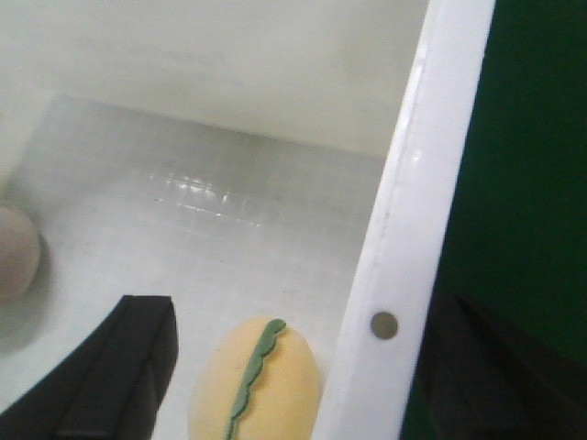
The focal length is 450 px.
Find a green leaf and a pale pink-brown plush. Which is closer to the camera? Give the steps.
Green leaf: pixel (242, 397), depth ≈ 25.6 cm
Pale pink-brown plush: pixel (14, 252), depth ≈ 33.7 cm
Compare the depths: 25.6 < 33.7
Closer: green leaf
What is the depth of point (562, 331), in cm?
29.1
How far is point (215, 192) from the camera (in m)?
0.357
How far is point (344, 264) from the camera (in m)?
0.318
